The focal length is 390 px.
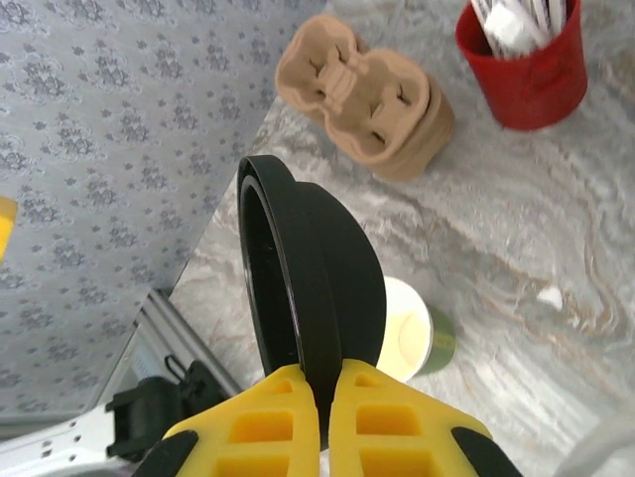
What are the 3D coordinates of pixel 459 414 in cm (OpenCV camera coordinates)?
(2.4, 3.0, 6.7)

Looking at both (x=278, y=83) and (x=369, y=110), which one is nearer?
(x=369, y=110)

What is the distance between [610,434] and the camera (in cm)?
29.6

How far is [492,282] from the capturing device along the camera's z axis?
0.380m

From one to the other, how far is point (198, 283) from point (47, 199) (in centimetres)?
25.8

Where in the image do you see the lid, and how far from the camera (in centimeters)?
(317, 267), 8.8 centimeters

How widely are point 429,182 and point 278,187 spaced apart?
1.260 feet

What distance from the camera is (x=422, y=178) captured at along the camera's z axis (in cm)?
46.2

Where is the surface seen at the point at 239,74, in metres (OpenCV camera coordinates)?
(-0.143, -0.298, 0.697)

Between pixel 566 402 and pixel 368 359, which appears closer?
pixel 368 359

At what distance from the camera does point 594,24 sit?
1.291 ft

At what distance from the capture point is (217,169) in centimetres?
74.2

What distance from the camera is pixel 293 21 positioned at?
0.727 metres

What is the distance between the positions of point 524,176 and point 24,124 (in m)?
0.629

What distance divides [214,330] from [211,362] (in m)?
0.049

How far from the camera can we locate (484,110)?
43.8 centimetres

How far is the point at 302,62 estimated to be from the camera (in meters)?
0.474

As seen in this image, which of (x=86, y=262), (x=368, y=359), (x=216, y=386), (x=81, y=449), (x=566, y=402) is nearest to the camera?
(x=368, y=359)
